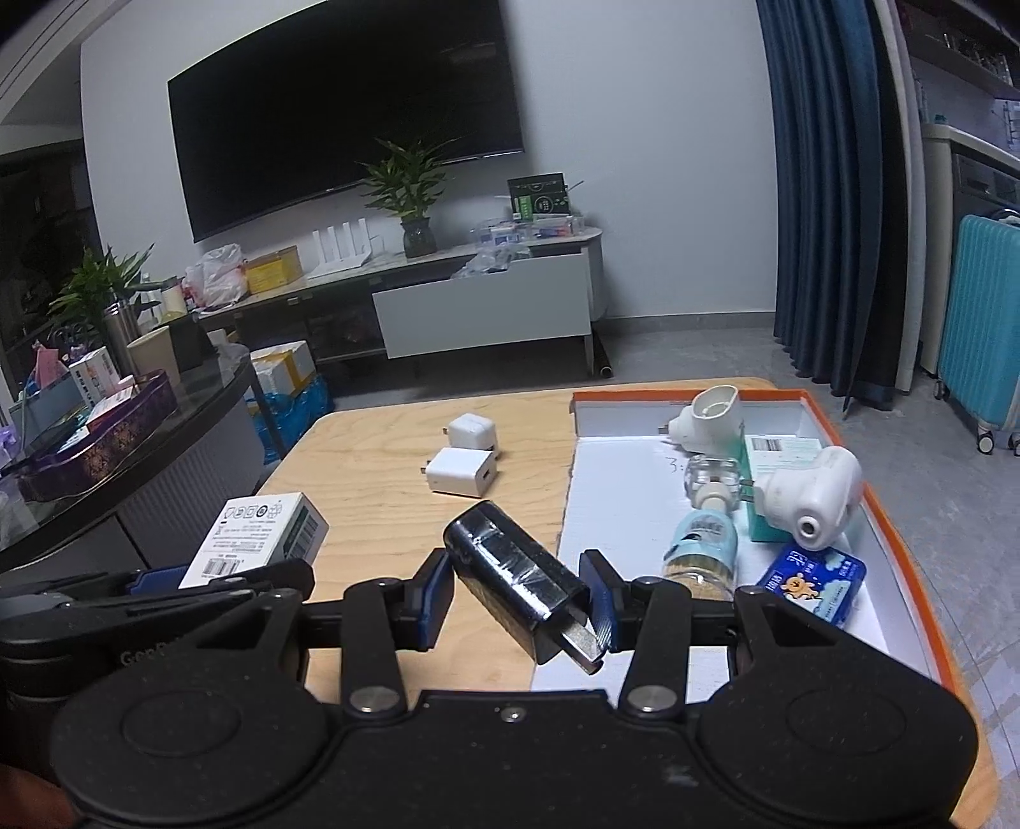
Query: From the camera's view, which side of the white power adapter @ [458, 470] should I push, left or right, to slide it away from the small bottle @ [699, 559]? Answer in JSON.
Result: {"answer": "right"}
Query: Would moving the gripper rightward in the image take it from the small bottle @ [699, 559] toward the white power adapter @ [458, 470]? Answer in JSON.
Result: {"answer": "no"}
Query: Should the photographer's focus distance for the small bottle @ [699, 559] be set nearer or farther compared with that for the white power adapter @ [458, 470]? Answer in JSON.
Result: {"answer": "nearer"}
Query: With +z pointing forward from the camera, does the white power adapter @ [458, 470] have the lesser z coordinate compared with the small bottle @ [699, 559]? Answer in JSON.
Result: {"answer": "no"}
